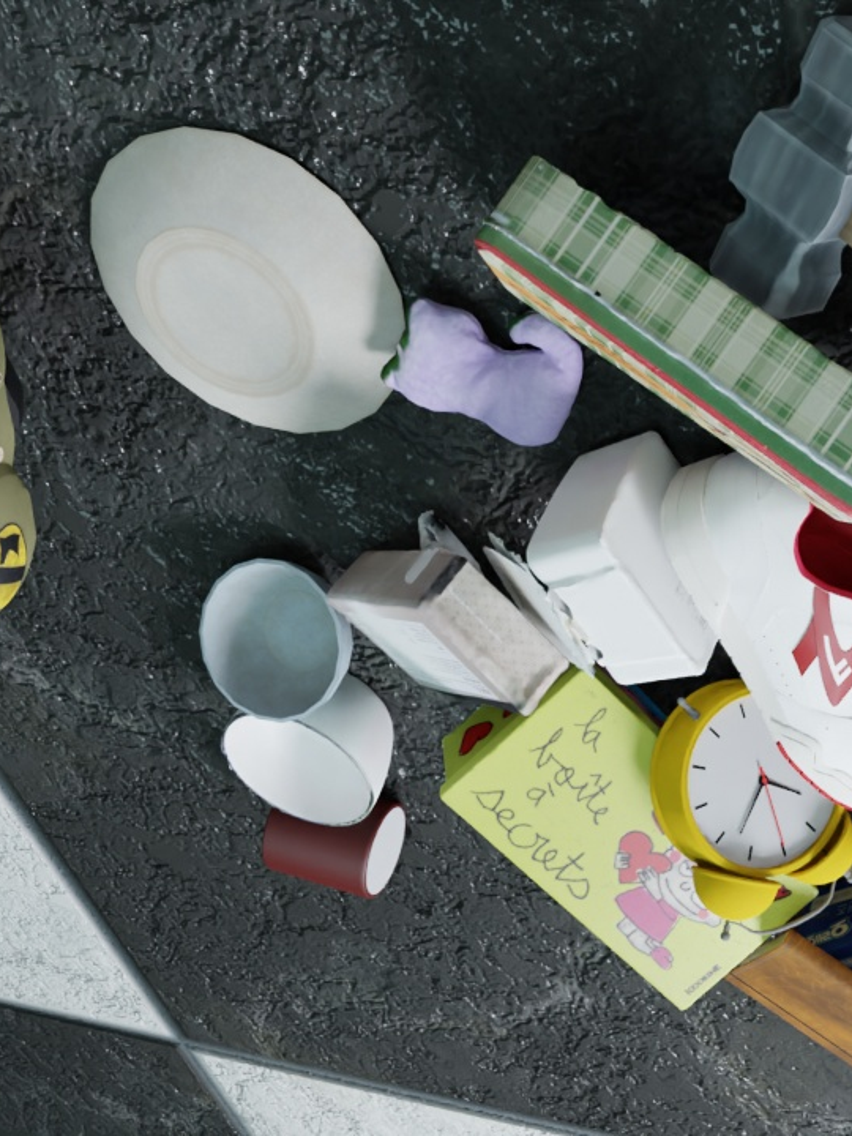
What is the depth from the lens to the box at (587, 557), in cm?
78.5
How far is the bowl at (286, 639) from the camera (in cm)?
93.8
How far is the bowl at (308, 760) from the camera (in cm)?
100.6
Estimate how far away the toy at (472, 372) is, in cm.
74.9
